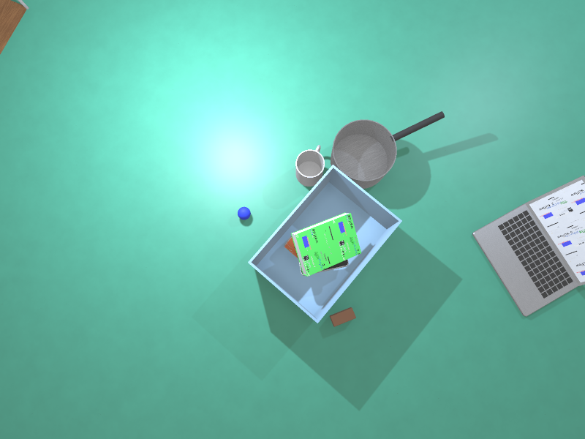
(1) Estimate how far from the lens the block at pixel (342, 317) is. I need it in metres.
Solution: 1.30
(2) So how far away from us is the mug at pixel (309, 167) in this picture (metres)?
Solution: 1.42
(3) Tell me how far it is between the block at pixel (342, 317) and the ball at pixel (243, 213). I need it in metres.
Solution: 0.45
